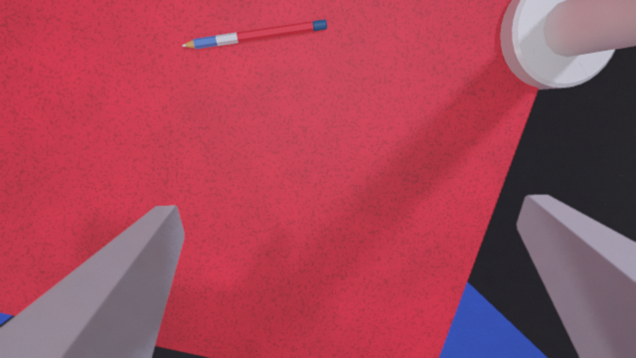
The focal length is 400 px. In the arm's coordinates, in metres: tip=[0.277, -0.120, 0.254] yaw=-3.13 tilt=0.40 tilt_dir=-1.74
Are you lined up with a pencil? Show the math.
Pencil: pixel (256, 34)
Where the gripper would land: (309, 148)
Offset right in the image ≈ -0.037 m
Offset up in the image ≈ 0.089 m
Image right, in the arm's axes = (cos(yaw), sin(yaw)) = (cos(-3.13), sin(-3.13)) = (-1.000, -0.012)
Image up, in the arm's axes = (-sin(yaw), cos(yaw)) = (0.012, -1.000)
Move = offset right × image right + offset up × image up = -0.037 × (-1.000, -0.012) + 0.089 × (0.012, -1.000) = (0.038, -0.089) m
Goal = tip + move = (0.277, -0.120) + (0.038, -0.089) = (0.315, -0.209) m
Distance to move = √(0.038² + (-0.089)²) = 0.097 m
Lined up (within 0.02 m)? 0.097 ≥ 0.02, so no
